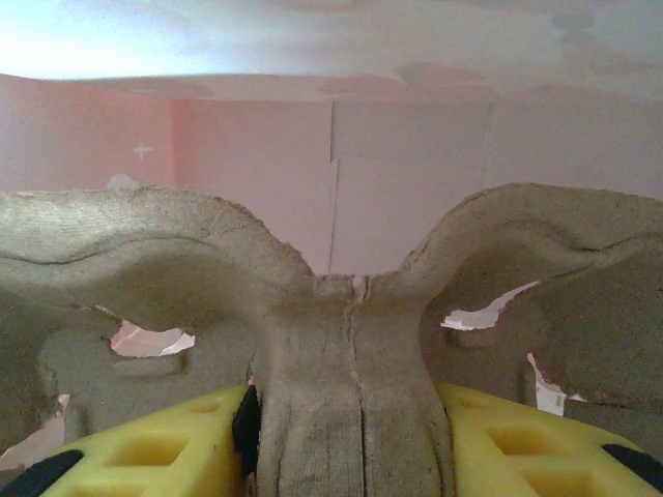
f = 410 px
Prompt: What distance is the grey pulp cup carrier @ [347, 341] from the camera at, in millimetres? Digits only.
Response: 73

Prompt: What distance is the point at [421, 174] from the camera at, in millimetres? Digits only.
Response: 168

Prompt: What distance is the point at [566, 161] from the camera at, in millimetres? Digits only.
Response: 156

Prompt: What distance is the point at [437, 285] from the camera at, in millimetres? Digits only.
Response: 77

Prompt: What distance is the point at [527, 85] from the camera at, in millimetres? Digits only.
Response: 145

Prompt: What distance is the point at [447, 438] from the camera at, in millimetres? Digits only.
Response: 68

